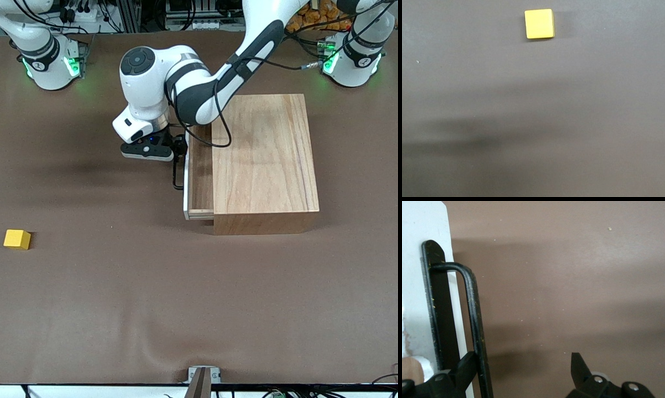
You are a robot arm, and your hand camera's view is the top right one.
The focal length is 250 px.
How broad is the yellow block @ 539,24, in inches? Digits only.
2.2
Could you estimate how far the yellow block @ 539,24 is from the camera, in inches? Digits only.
18.5
